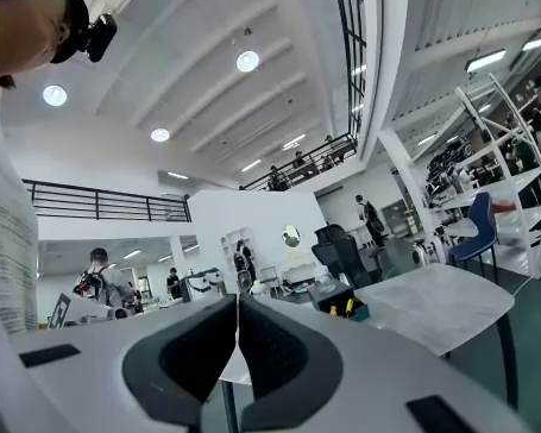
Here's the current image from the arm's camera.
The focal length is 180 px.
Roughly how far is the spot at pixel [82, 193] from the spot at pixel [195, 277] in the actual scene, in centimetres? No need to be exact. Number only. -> 347
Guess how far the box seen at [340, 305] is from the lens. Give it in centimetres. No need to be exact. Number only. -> 68
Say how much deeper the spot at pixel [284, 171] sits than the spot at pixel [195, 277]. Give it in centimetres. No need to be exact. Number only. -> 224
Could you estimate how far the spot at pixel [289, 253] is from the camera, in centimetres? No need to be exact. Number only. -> 442
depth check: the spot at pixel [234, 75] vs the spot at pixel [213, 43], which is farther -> spot at pixel [234, 75]
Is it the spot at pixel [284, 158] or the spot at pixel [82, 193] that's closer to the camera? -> spot at pixel [82, 193]
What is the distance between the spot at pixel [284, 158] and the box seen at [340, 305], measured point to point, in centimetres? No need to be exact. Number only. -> 802
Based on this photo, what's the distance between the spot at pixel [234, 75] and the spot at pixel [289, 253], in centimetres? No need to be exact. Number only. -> 541
